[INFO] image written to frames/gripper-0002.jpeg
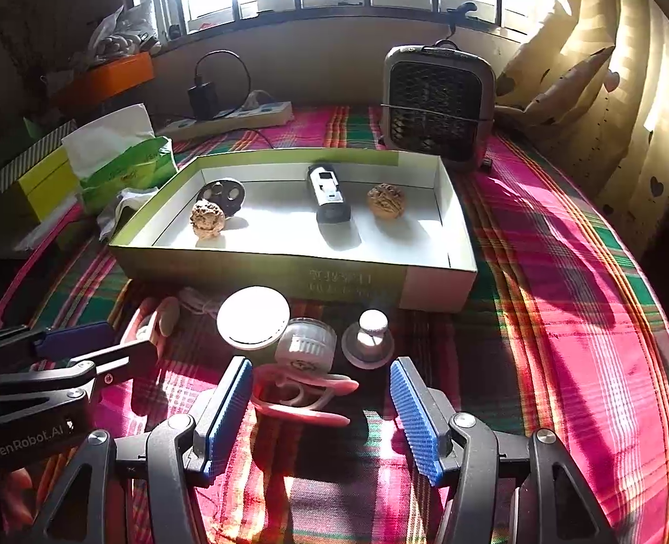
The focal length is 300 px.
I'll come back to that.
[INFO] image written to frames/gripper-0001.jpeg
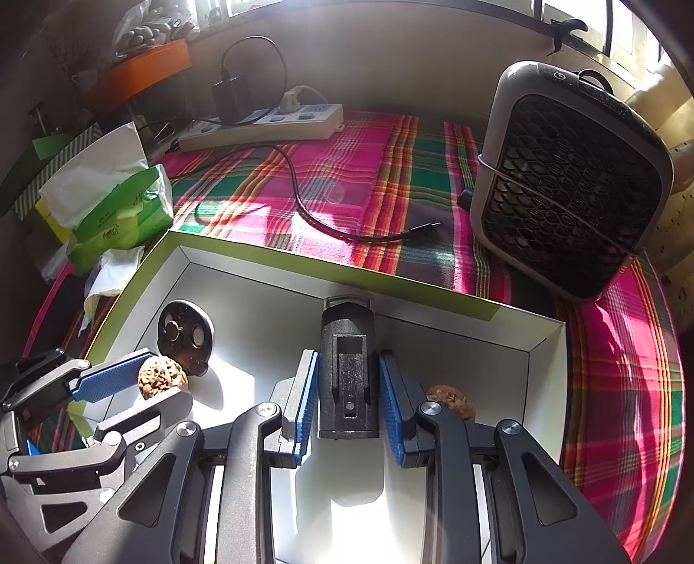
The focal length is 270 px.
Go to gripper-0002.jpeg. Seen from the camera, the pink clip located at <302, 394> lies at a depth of 4.8 inches.
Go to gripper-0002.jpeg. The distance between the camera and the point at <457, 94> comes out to 8.9 inches.
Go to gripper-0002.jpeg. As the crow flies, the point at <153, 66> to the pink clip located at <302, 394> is 30.5 inches.
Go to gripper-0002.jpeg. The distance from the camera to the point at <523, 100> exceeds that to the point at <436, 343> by 9.7 inches.
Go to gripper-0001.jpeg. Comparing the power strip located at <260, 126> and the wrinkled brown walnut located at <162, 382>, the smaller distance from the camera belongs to the wrinkled brown walnut.
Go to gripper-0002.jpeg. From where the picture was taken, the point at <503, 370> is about 5.3 inches away.
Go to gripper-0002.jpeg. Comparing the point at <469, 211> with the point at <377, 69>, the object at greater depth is the point at <377, 69>.
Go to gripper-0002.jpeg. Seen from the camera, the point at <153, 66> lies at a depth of 18.8 inches.
